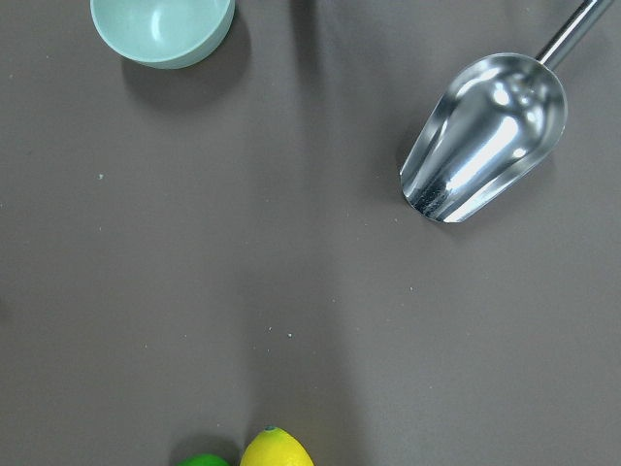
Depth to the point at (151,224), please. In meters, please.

0.441 meters

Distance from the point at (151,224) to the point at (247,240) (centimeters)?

9.9 centimeters

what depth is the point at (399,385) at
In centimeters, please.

39.6 centimeters

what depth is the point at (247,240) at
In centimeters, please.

42.6 centimeters

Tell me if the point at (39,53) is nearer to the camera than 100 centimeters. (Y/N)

Y

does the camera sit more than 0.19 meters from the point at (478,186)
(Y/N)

Y

